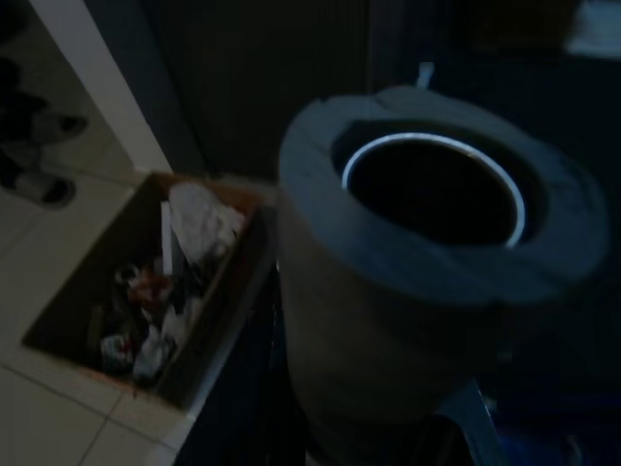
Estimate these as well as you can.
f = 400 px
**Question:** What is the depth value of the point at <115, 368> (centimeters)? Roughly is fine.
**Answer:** 84 cm.

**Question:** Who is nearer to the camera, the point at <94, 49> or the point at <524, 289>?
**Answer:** The point at <524, 289>.

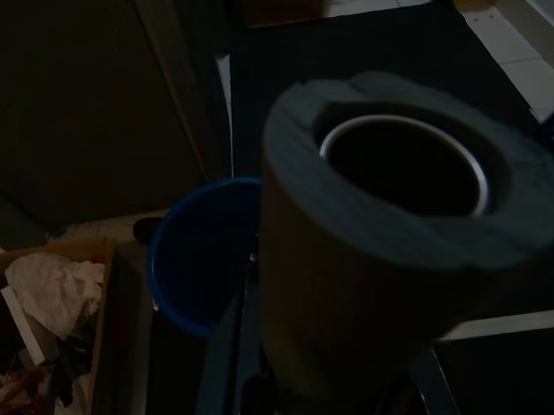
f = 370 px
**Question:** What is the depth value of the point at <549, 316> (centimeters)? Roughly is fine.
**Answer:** 75 cm.

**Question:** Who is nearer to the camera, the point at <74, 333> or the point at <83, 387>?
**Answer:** The point at <83, 387>.

